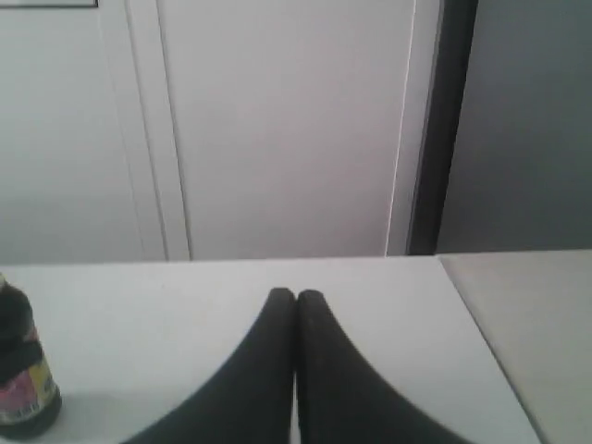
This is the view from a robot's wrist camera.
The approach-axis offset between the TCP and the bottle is 10 inches.
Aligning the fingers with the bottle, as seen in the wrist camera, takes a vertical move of 10 inches down.
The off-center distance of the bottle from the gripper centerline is 10 inches left.
